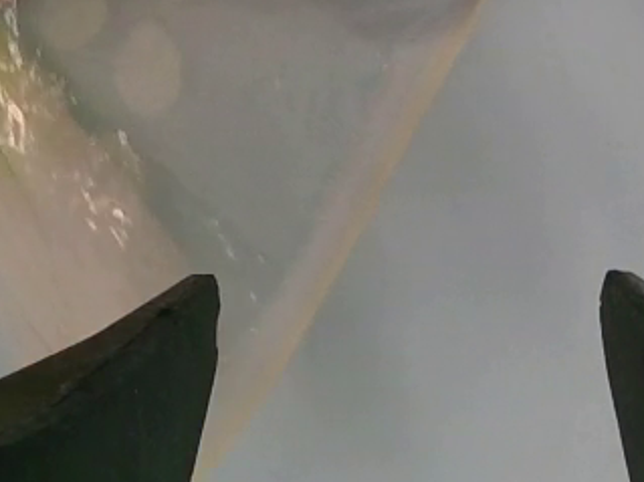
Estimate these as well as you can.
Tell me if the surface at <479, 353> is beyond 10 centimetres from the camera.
Yep.
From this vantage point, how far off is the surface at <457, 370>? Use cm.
28.3 centimetres.
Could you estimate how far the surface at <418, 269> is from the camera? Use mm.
281 millimetres.
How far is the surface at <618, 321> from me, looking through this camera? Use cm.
14.0 centimetres.
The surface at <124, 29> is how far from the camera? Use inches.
11.4 inches.
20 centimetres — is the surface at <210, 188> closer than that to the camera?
Nope.
